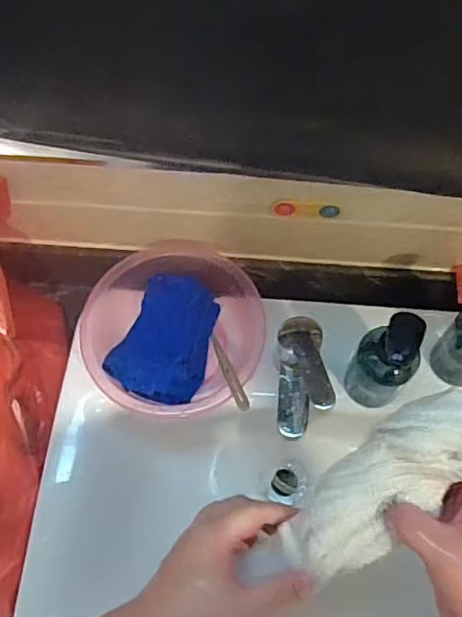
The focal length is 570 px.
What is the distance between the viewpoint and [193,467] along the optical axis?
71.5 centimetres

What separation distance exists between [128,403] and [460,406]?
345 mm

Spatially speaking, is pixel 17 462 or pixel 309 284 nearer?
pixel 17 462

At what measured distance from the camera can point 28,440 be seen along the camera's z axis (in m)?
0.66

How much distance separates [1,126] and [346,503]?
0.41m

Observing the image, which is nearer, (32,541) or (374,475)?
(374,475)

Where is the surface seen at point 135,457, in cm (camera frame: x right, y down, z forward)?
(-11.5, 18.0, 68.1)

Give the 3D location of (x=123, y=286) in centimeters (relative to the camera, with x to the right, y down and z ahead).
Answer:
(-12.6, -2.6, 67.6)

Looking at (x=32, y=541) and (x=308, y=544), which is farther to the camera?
(x=32, y=541)

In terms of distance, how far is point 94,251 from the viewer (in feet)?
2.51

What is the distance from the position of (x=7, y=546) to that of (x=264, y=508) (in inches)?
14.63

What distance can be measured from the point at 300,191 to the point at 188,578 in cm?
44.5

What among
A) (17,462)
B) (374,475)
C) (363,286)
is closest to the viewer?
(374,475)

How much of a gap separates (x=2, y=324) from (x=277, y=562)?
389mm

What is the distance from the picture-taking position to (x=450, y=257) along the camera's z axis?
2.350ft

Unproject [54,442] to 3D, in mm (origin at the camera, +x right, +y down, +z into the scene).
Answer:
(-203, 154, 656)

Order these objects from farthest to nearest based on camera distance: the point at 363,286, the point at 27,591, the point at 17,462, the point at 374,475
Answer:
the point at 363,286 → the point at 17,462 → the point at 27,591 → the point at 374,475

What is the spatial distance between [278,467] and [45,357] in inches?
13.17

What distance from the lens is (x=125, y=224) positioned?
0.75 meters

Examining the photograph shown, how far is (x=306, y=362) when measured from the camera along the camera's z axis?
55.5cm

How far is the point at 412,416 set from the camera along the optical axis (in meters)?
0.37

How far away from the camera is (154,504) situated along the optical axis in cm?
68.6

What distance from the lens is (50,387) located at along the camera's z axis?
0.71 m
